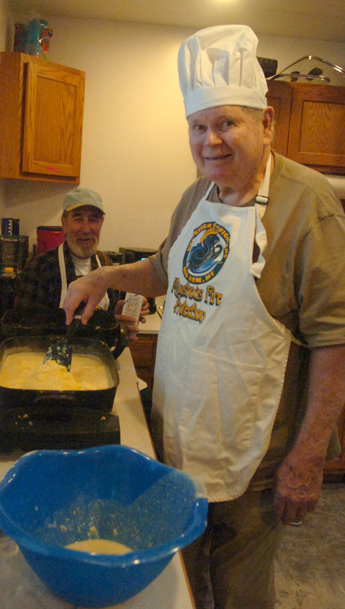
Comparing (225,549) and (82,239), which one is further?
(82,239)

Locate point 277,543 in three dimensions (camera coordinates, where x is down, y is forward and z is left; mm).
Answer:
(588, 1088, -256)

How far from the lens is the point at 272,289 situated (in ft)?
2.98

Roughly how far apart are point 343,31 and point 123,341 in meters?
2.55

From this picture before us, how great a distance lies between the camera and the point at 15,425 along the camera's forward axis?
80cm

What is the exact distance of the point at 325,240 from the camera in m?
0.87

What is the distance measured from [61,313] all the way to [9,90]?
1.63m

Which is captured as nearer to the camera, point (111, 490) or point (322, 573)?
point (111, 490)

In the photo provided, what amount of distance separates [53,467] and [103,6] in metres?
2.72

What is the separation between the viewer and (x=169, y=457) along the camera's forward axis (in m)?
1.01

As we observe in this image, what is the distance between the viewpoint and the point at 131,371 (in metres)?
1.36

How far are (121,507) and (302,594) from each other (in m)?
1.50

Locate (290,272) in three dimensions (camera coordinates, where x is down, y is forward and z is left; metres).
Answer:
(-0.06, 0.90, -0.24)

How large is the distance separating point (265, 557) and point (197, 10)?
2714 millimetres

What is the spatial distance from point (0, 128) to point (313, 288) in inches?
85.2

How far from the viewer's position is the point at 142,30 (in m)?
2.77

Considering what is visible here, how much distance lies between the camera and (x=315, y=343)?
0.89 m

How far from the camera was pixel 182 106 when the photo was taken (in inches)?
113

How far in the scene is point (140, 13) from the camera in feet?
8.60

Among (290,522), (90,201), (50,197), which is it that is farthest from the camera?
(50,197)

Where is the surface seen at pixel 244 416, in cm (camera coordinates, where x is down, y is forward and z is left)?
(23, 92, -15)

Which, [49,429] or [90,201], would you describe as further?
[90,201]

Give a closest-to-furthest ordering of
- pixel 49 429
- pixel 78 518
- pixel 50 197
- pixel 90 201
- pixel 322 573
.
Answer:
1. pixel 78 518
2. pixel 49 429
3. pixel 322 573
4. pixel 90 201
5. pixel 50 197
